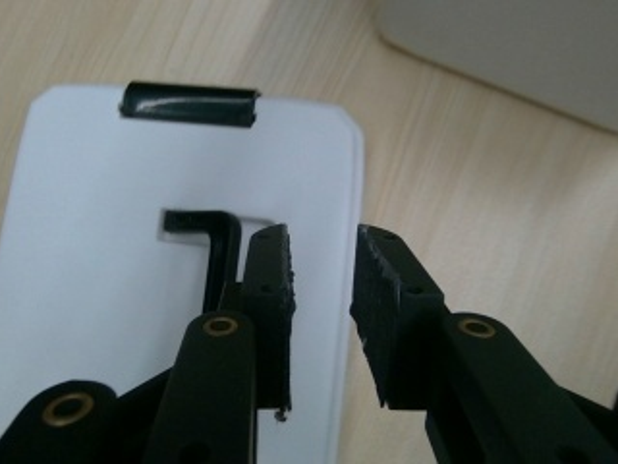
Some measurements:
Estimate depth: the black clip at (186,103). I need it in centimeters.

20.6 cm

When you look at this picture and think about how far things are from the camera, which would you say is nearer, the surface at (80,20) or the surface at (279,176)?

The surface at (279,176)

Under 40 cm from the camera, the surface at (41,163)?

Yes

